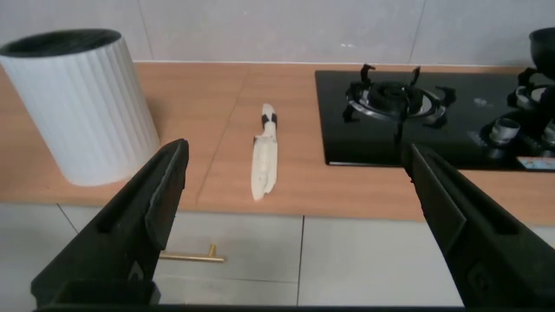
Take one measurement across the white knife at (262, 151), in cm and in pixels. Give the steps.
Real span: about 4.0 cm
Endpoints: (253, 151), (277, 152)
Span in pixels = sqrt((277 - 253)^2 + (152 - 151)^2) = 24 px
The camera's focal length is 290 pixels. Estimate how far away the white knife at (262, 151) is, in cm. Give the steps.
Depth = focal length * real span / span in pixels = 290 * 4.0 / 24 = 48.3 cm
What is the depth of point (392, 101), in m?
0.59
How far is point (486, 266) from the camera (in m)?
0.08
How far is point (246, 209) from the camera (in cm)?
40.4
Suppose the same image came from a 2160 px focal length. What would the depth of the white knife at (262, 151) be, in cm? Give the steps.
Depth = focal length * real span / span in pixels = 2160 * 4.0 / 24 = 360.0 cm
